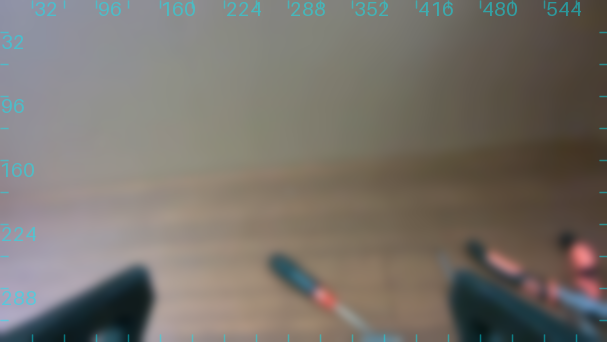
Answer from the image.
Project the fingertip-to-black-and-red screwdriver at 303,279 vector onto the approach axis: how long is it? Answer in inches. 7.1 inches.
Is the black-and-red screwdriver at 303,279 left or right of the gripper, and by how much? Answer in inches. Right by 0.1 inches.
